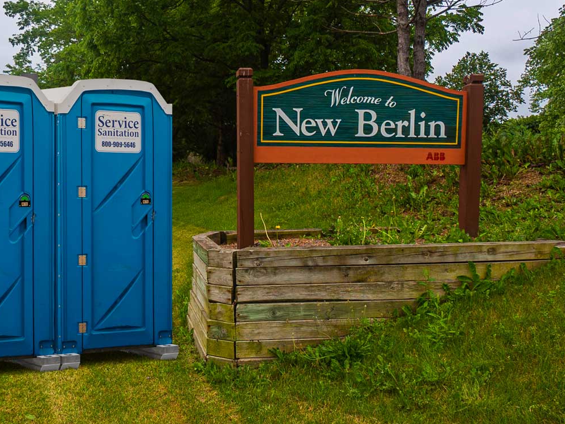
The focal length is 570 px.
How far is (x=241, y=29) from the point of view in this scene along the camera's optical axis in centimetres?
1639

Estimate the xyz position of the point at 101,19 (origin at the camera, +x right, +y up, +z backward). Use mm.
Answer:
(-5369, 5729, -16541)

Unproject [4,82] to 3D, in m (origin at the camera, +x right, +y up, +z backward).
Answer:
(-2.06, 0.97, -4.08)

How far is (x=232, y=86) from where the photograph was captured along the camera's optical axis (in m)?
17.4

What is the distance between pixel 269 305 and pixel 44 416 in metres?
1.76

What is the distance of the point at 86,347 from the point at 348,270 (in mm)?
2197

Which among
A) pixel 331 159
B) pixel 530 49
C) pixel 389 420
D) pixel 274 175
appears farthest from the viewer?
pixel 530 49

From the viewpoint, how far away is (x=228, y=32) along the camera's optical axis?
17.1 metres

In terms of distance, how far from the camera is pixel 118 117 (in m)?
4.42

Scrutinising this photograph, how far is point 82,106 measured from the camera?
14.1 feet

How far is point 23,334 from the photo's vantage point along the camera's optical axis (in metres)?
4.29

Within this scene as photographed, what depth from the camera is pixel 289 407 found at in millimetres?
3787

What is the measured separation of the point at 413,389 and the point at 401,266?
111 cm

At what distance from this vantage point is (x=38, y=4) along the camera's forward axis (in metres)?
31.4

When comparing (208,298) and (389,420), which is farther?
(208,298)

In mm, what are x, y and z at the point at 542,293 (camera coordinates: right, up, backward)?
(2015, -634, -4649)

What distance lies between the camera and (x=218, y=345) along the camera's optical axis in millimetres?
4370

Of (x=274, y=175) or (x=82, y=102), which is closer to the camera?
(x=82, y=102)

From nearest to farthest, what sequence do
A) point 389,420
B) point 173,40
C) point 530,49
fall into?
1. point 389,420
2. point 173,40
3. point 530,49

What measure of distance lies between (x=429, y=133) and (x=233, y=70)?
43.6 feet

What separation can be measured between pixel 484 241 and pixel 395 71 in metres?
12.7

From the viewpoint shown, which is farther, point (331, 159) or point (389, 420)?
point (331, 159)

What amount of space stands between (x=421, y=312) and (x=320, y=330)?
31.8 inches
